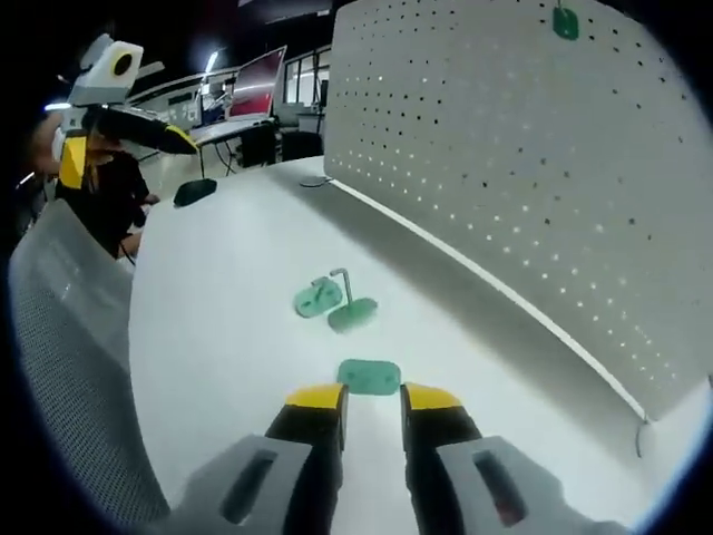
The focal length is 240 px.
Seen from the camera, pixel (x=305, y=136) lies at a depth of 84.1 inches.
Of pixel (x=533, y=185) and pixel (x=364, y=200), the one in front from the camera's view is pixel (x=533, y=185).
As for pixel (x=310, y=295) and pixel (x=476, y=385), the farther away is pixel (x=310, y=295).
